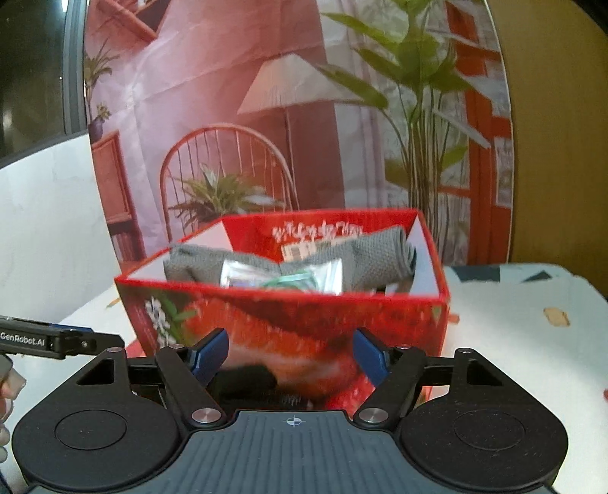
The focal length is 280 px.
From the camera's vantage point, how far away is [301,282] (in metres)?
0.275

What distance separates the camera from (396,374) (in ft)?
0.249

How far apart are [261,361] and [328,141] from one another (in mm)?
495

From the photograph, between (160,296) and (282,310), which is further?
(160,296)

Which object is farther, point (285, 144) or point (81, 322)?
point (285, 144)

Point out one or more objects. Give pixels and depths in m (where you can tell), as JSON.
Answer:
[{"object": "printed backdrop", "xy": [266, 114], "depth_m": 0.575}, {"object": "clear bag", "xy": [282, 280]}, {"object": "grey knit cloth", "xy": [379, 255], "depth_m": 0.252}]

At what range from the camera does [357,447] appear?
47mm

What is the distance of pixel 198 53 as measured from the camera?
0.544 meters

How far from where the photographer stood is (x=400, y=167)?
0.537 meters

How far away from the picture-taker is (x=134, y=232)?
0.845 meters

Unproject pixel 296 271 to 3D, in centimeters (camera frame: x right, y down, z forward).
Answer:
(0.6, 0.6, 29.8)

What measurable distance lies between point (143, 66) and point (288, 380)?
0.884m

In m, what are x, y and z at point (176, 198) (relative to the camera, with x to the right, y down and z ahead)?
(-0.323, -0.190, 0.742)

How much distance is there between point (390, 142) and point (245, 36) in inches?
16.53

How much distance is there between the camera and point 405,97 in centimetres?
46.9

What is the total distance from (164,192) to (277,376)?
704 millimetres

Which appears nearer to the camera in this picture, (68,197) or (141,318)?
(141,318)

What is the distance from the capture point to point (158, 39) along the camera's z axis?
545 millimetres
